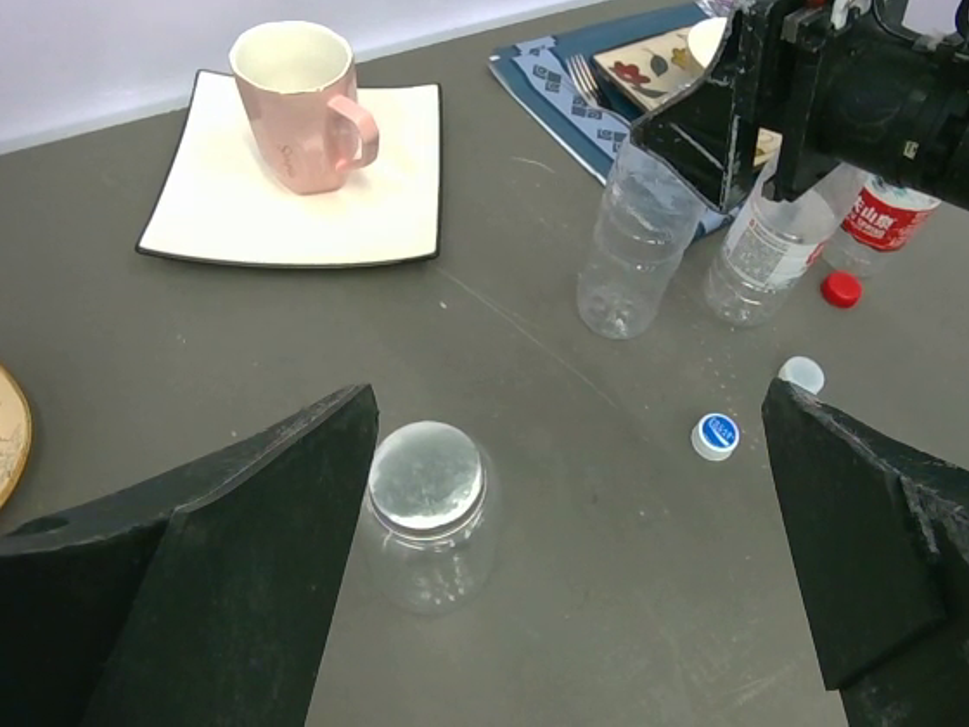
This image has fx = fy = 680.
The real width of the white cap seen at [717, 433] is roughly 0.032 m.
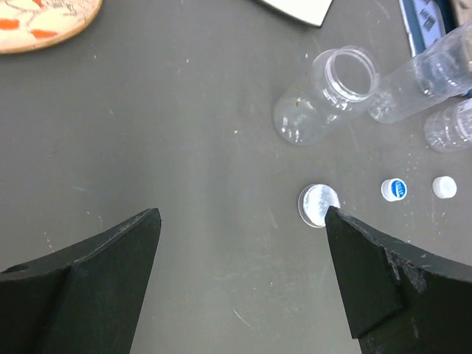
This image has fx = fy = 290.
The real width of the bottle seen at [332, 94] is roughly 0.064 m.
